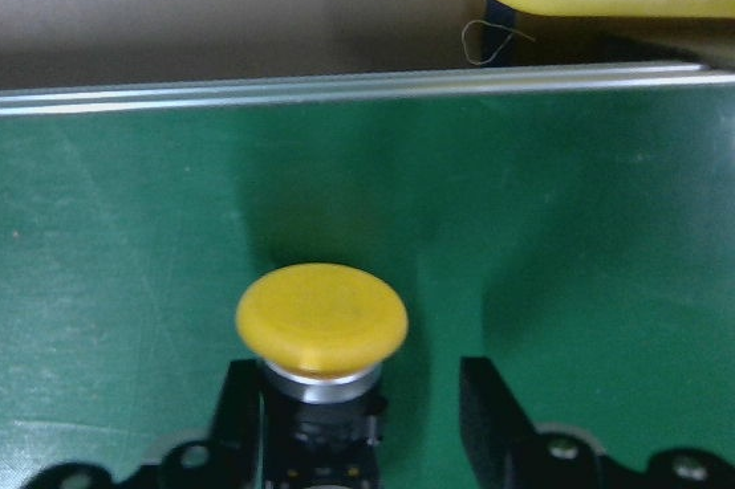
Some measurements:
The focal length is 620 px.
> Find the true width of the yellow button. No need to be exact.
39 mm.
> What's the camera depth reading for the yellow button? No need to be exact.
138 mm.
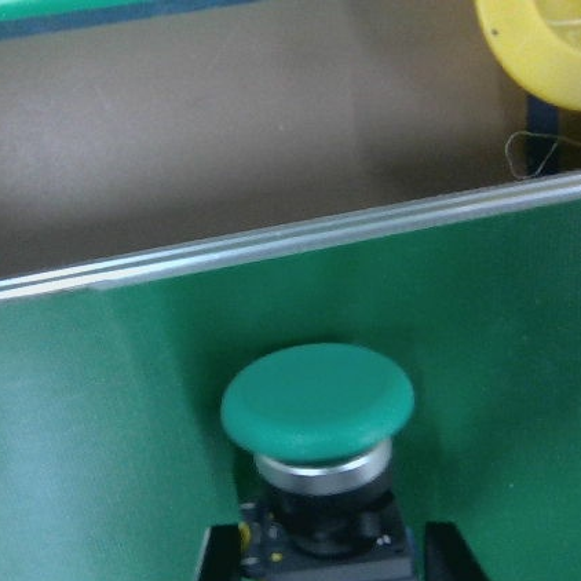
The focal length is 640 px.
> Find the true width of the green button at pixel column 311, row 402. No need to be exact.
40 mm.
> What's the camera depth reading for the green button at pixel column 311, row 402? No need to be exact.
132 mm.
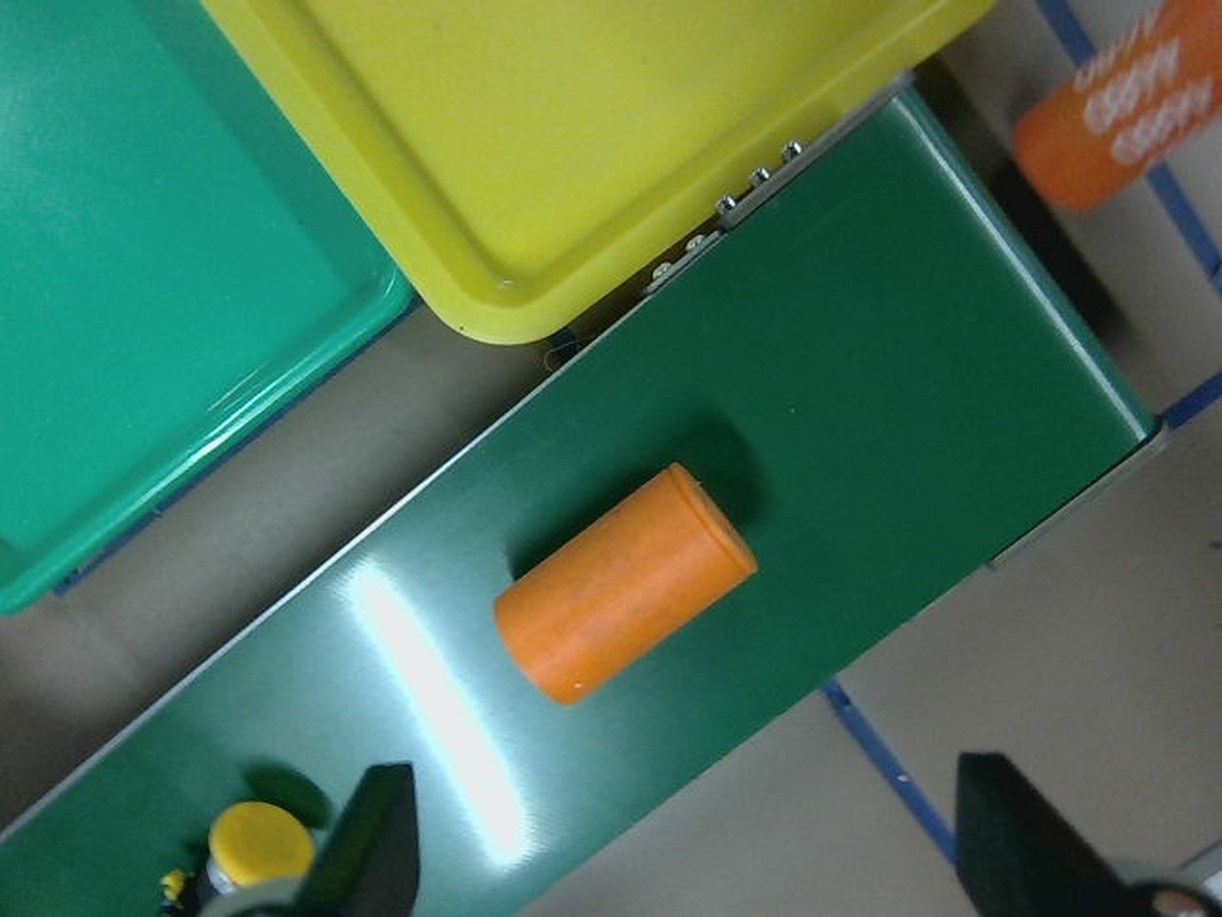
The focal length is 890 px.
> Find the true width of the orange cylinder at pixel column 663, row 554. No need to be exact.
46 mm.
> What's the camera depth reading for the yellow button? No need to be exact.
328 mm.
